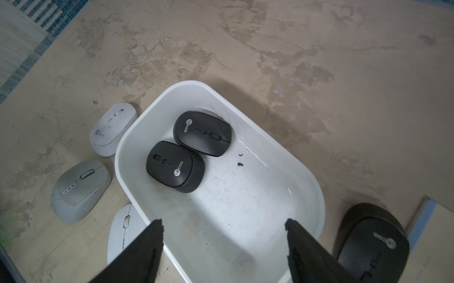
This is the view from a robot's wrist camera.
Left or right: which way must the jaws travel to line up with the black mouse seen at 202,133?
Going by the photo, left.
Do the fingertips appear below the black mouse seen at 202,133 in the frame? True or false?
True.
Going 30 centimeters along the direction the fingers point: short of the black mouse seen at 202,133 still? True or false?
false
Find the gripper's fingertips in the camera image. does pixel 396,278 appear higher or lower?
Pixel 396,278 is lower in the camera image.
